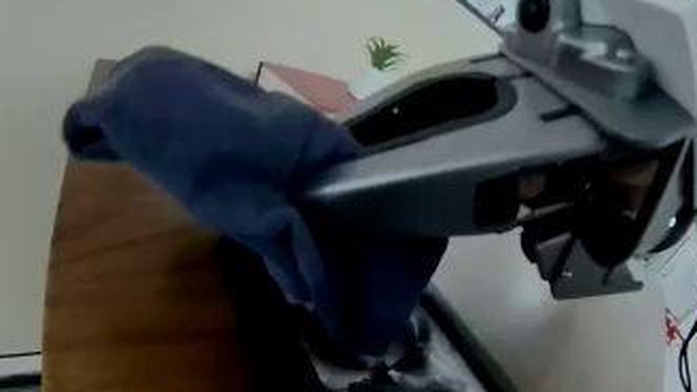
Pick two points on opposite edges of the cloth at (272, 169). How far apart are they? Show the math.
True size: about 4.9 cm
Endpoints: (227, 233), (315, 111)
Apparent size = sqrt((315 - 227)^2 + (233 - 111)^2) = 150 px
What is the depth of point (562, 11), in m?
0.082
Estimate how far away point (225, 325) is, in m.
0.130
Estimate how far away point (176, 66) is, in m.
0.085
